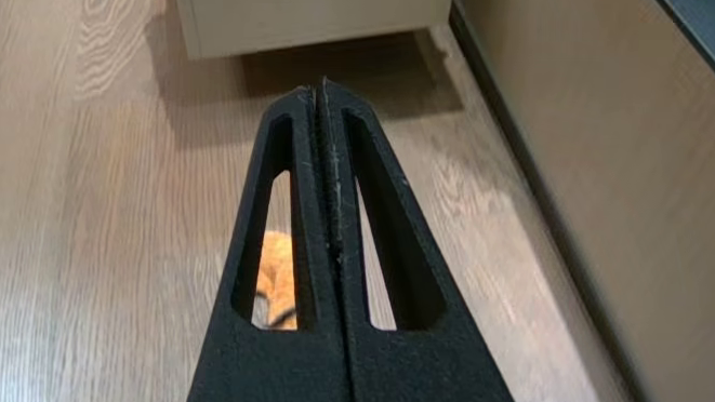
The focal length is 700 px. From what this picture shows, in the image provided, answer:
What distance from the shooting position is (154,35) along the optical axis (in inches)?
44.68

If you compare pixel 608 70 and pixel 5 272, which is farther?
pixel 5 272

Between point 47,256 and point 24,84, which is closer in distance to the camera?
point 47,256

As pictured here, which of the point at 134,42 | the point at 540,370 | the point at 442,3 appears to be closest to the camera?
the point at 540,370

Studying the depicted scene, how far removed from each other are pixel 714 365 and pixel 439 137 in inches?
18.48

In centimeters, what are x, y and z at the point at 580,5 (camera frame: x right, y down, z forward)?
(23.5, -21.4, 77.2)

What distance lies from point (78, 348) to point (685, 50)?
2.303 ft

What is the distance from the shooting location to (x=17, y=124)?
100.0 cm

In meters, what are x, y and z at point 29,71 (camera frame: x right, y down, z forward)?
(-0.547, -0.214, 1.069)

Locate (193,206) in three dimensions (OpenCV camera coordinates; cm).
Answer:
(-22.8, 0.6, 92.5)

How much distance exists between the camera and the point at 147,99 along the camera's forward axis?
1.042m

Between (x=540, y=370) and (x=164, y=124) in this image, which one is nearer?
(x=540, y=370)

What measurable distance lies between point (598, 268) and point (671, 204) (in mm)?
165

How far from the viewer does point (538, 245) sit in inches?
36.40

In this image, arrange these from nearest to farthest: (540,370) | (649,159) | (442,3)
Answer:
(649,159), (540,370), (442,3)

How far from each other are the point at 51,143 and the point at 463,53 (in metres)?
0.661

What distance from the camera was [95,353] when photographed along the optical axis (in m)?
0.796

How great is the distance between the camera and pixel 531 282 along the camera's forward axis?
0.889m

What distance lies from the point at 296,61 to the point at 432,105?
0.229 m

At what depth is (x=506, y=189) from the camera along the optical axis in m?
0.973

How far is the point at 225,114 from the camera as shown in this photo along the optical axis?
1.029 m

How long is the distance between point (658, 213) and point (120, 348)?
59.3cm

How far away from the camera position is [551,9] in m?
0.832
